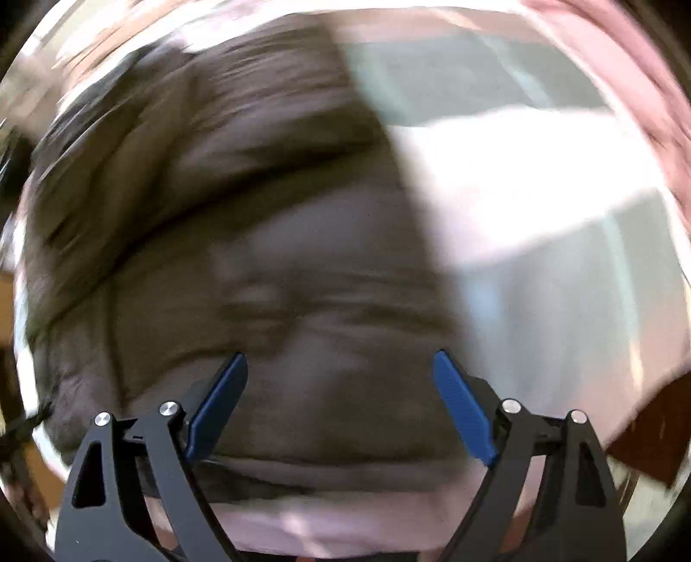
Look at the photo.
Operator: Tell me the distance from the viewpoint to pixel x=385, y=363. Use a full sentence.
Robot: The picture puts pixel x=385, y=363 at a depth of 175 mm.
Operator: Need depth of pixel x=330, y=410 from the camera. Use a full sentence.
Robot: From the viewpoint of this photo, pixel x=330, y=410 is 173 mm away.
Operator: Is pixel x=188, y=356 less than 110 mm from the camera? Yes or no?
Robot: no
